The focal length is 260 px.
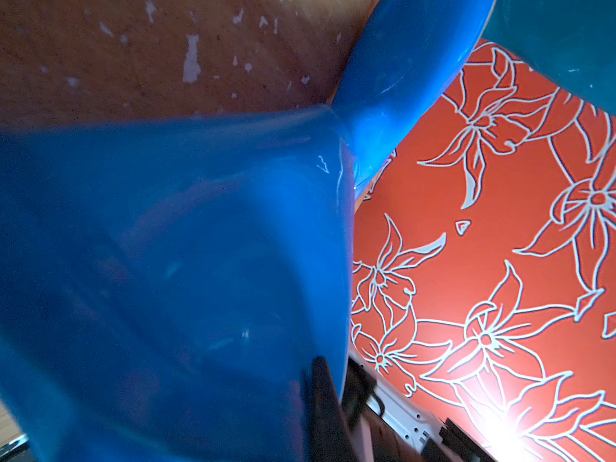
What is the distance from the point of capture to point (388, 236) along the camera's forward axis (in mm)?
577

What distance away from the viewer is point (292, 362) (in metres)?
0.092

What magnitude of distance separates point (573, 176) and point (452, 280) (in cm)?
25.6

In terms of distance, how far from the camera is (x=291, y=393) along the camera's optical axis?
79mm

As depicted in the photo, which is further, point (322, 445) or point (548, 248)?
point (548, 248)

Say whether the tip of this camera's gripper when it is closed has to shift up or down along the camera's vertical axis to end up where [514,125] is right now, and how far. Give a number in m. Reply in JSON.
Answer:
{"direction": "up", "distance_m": 0.222}

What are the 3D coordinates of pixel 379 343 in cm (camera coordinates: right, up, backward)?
(17.1, -25.3, -63.6)

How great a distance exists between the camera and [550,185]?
45.4 centimetres

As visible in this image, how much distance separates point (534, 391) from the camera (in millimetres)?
509

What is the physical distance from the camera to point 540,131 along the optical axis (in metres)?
0.442

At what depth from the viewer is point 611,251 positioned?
425 millimetres

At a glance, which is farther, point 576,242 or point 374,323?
point 374,323

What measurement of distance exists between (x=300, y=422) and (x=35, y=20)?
0.343 feet

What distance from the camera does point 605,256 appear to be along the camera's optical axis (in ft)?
1.412

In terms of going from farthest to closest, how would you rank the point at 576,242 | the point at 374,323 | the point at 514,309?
1. the point at 374,323
2. the point at 514,309
3. the point at 576,242

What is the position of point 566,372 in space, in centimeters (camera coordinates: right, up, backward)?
(46.7, -24.1, -48.2)

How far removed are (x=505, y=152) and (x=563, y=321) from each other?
30.1 centimetres

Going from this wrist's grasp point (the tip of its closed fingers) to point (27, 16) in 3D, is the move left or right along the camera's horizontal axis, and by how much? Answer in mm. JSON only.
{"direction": "left", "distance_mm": 53}

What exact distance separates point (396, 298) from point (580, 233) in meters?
0.333

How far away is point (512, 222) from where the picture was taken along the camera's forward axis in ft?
1.595

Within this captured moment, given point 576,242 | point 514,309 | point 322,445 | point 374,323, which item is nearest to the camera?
point 322,445

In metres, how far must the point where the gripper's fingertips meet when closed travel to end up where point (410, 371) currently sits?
0.628

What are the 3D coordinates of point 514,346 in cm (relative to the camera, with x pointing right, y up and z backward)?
(40.2, -21.0, -51.5)

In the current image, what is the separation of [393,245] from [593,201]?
1.072 feet

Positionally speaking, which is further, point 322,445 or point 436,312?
point 436,312

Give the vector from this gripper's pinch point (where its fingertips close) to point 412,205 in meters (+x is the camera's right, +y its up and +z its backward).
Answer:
(0.221, 0.100, -0.452)

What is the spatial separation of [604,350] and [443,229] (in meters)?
0.311
